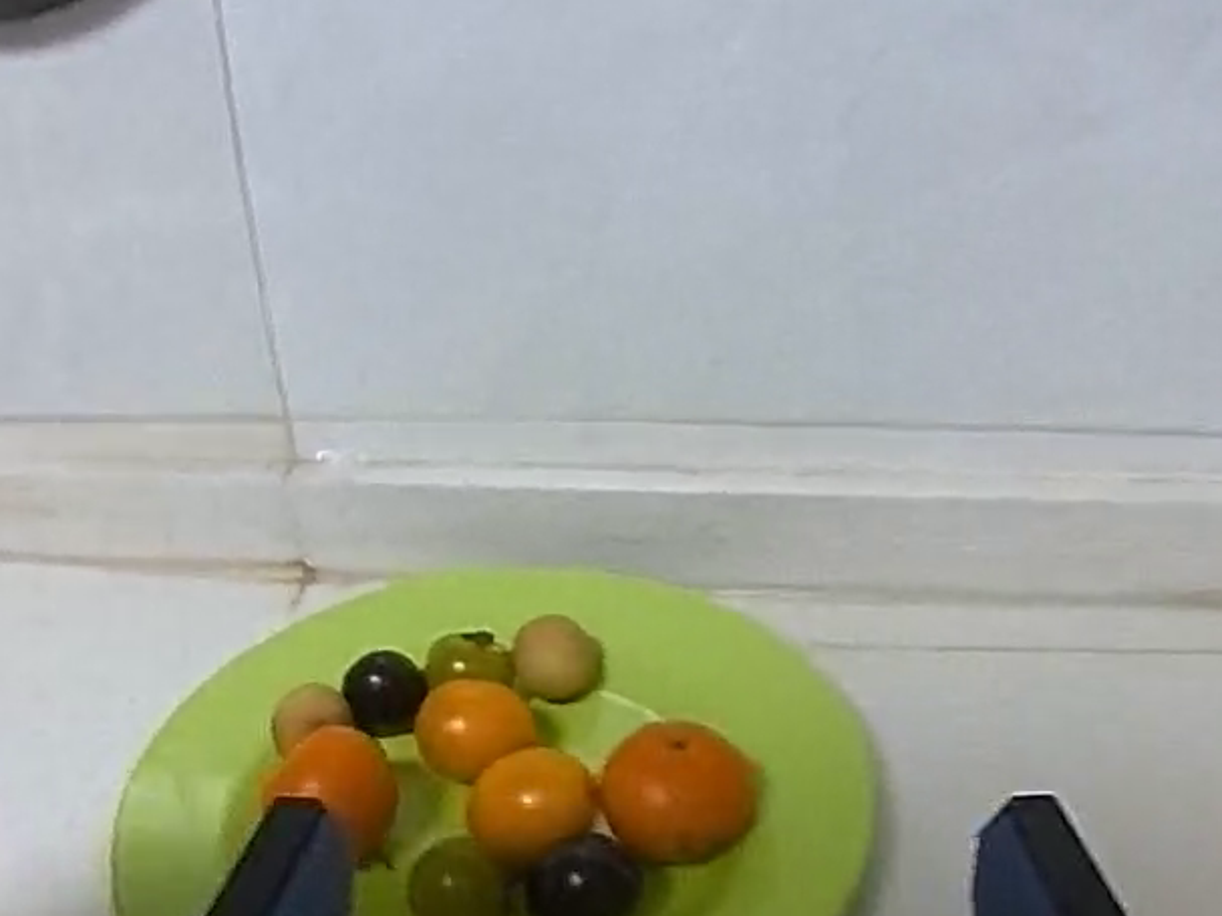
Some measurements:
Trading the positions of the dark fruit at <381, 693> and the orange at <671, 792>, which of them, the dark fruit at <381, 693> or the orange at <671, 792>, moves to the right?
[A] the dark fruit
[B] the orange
[A]
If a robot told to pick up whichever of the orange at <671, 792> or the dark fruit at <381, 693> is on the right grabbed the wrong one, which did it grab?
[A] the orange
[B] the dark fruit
[B]
